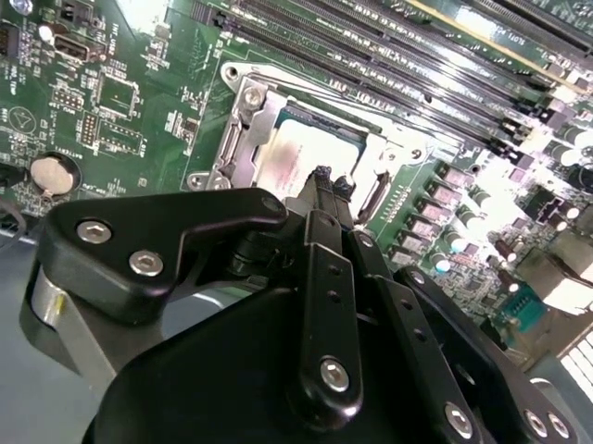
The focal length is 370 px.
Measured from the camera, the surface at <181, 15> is 15 cm away.
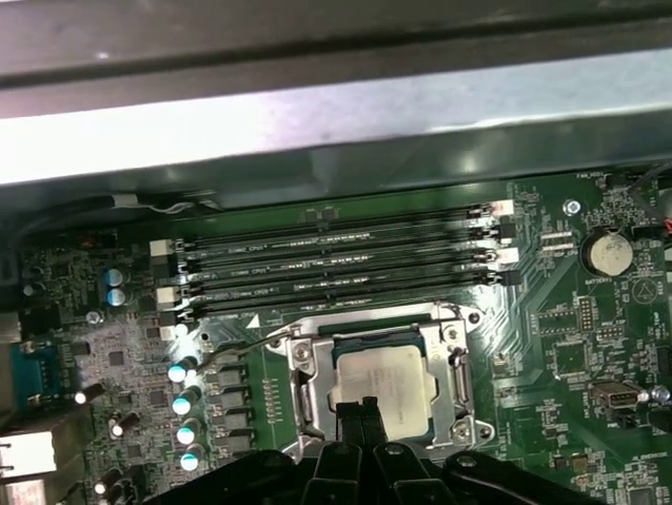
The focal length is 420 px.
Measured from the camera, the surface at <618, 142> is 14 cm away.
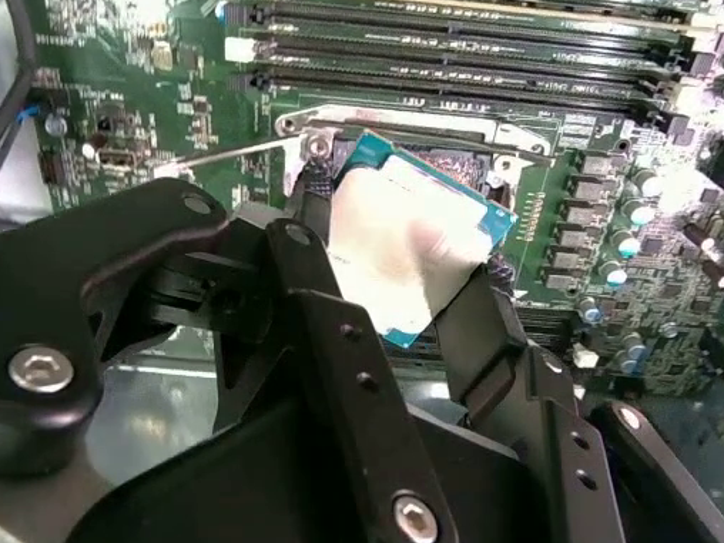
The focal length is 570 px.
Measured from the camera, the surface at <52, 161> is 21 cm away.
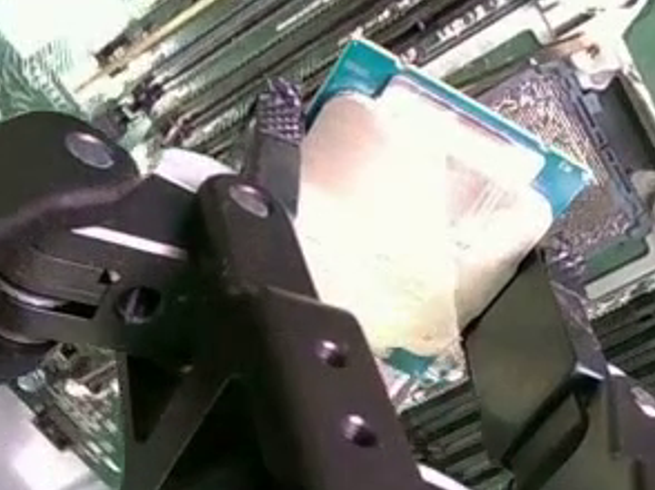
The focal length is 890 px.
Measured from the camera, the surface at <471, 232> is 15 cm away.
